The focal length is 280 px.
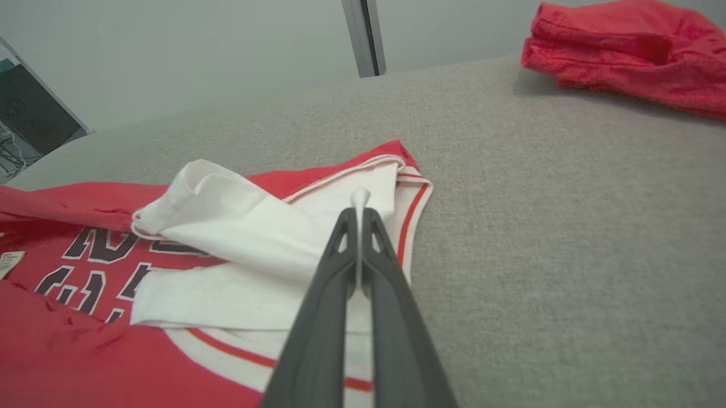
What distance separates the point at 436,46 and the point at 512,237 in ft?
1.823

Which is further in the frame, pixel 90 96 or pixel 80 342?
pixel 90 96

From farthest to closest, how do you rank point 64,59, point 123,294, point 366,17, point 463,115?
point 64,59 > point 366,17 > point 463,115 > point 123,294

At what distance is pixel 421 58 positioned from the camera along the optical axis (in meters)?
0.600

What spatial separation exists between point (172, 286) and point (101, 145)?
397 mm

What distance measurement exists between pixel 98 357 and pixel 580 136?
1.037ft

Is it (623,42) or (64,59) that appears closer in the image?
(623,42)

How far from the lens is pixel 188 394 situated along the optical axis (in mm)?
116

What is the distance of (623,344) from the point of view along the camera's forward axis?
4.09 inches

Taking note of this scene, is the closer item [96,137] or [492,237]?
[492,237]

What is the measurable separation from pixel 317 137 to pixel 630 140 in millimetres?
226

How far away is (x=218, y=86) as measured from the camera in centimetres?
71.8

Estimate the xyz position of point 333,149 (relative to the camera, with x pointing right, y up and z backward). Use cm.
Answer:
(-2.4, 4.1, -23.1)

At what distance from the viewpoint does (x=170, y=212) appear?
5.19 inches

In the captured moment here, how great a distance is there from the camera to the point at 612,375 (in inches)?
3.88

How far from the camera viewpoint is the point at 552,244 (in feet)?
0.446

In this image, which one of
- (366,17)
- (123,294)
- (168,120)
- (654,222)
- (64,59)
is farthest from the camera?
(64,59)

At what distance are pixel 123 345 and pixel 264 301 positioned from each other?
8.3 centimetres

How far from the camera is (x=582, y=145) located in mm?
177

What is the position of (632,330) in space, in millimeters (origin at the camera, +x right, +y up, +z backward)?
(109, -53, -106)

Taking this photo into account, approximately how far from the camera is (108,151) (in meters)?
0.368

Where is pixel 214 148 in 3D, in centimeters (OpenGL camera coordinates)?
(-15.1, 5.1, -28.4)

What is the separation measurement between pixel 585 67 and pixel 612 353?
0.645 ft
